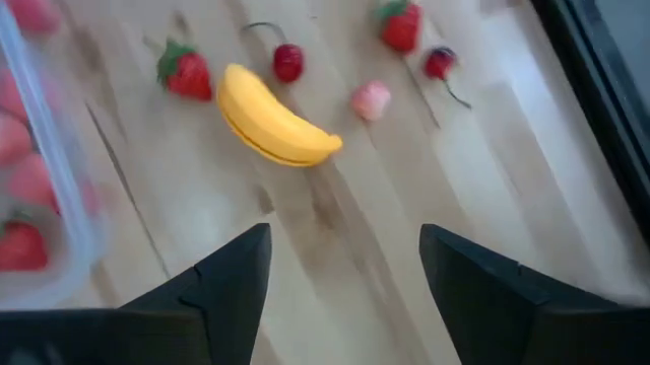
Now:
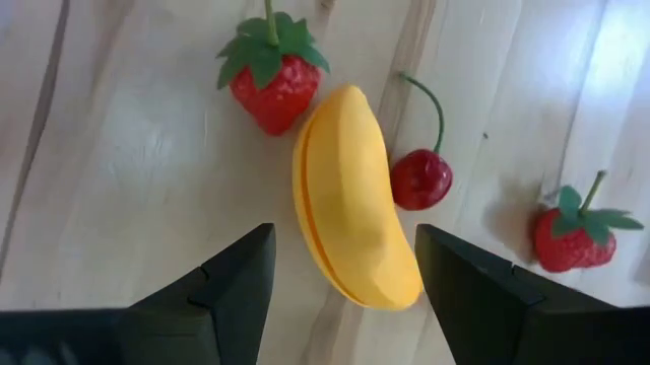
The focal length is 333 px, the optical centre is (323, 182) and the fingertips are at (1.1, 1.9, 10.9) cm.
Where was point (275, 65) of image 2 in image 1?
[174, 65]
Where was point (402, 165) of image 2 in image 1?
[275, 60]
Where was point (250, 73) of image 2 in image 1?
[170, 75]
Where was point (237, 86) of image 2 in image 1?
[171, 85]
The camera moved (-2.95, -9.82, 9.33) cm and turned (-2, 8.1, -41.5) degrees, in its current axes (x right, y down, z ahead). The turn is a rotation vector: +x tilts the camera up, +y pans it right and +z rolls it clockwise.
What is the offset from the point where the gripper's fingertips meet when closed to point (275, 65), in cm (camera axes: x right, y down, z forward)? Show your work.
Same point in image 1: (174, 65)
Lens distortion: small
With the camera's turn undone = (174, 65) rotated by (2, -8.1, 41.5) degrees = (246, -46)
Disparity in y = -46 − 65 = -111 px
Pixels from centre = -46 − 182 = -228 px
Depth = (focal length × move down − pixels from centre × move ahead) ÷ disparity = (333 × (-9.82) − (-228) × 9.33) ÷ (-111) = (-3270.06 − (-2127.24)) ÷ (-111) = -1142.82 ÷ (-111) = 10.3 cm
Right of the camera = (x − centre x) × depth ÷ focal length = (275 − 323) × 10.3 ÷ 333 = -1.5 cm
Down from the camera = (y − centre y) × depth ÷ focal length = (65 − 182) × 10.3 ÷ 333 = -3.6 cm
From the fingertips = (right, down, depth) − fingertips = (-1.5, -3.6, 10.3) − (1.1, 1.9, 10.9) = (-2.6, -5.5, -0.6) cm
If I closed now, would that point be between the fingertips? no
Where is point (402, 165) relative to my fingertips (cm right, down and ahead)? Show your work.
Same point in image 1: (275, 60)
Lens distortion: small
With the camera's turn undone = (275, 60) rotated by (2, -8.1, 41.5) degrees = (330, 28)
Disparity in y = 28 − 165 = -137 px
Pixels from centre = 28 − 182 = -154 px
Depth = (focal length × move down − pixels from centre × move ahead) ÷ disparity = (333 × (-9.82) − (-154) × 9.33) ÷ (-137) = (-3270.06 − (-1436.82)) ÷ (-137) = -1833.24 ÷ (-137) = 13.4 cm
Right of the camera = (x − centre x) × depth ÷ focal length = (402 − 323) × 13.4 ÷ 333 = 3.2 cm
Down from the camera = (y − centre y) × depth ÷ focal length = (165 − 182) × 13.4 ÷ 333 = -0.7 cm
From the fingertips = (right, down, depth) − fingertips = (3.2, -0.7, 13.4) − (1.1, 1.9, 10.9) = (2.1, -2.6, 2.5) cm
If I closed now, would that point be between the fingertips? no
